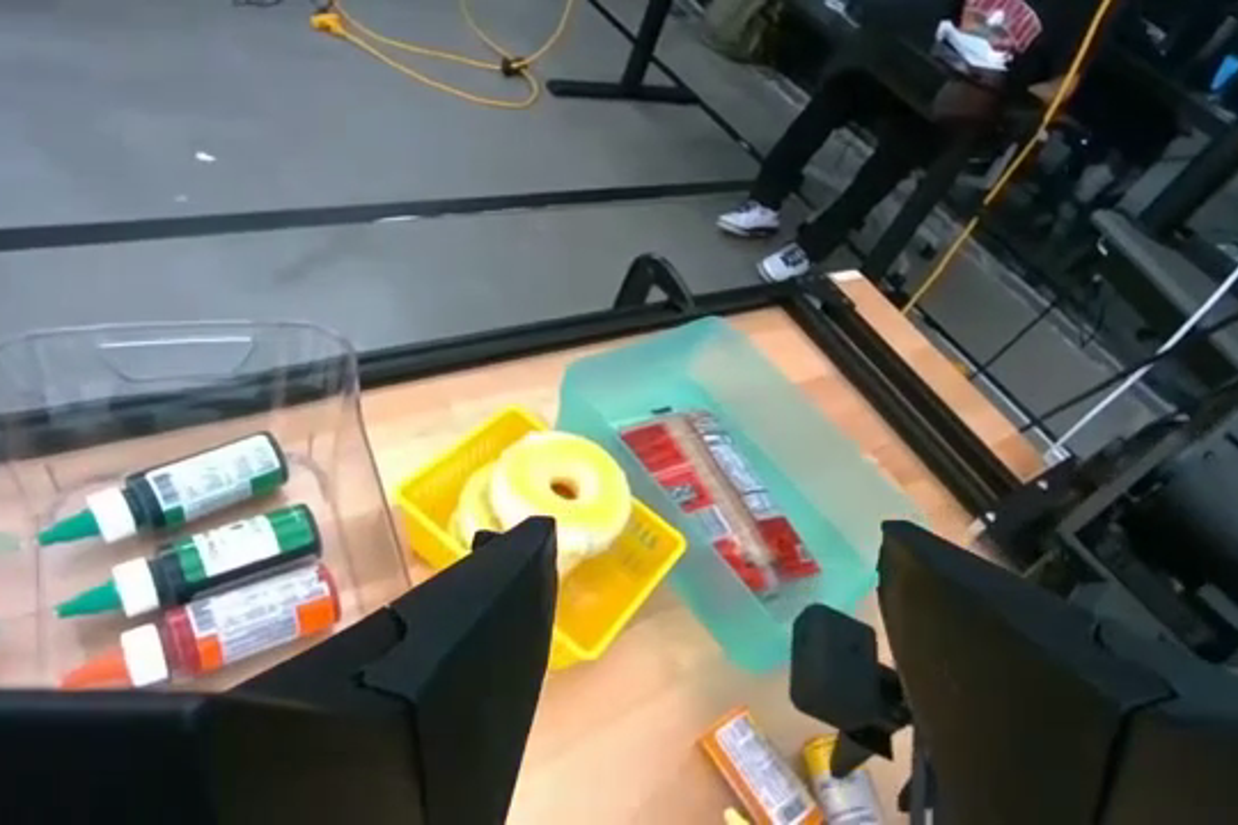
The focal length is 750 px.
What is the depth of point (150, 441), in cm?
45.6
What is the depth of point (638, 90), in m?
3.278
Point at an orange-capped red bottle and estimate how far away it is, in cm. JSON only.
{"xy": [239, 622], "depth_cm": 37.4}
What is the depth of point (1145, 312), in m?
0.981
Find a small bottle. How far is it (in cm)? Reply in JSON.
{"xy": [189, 489], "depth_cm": 41.2}
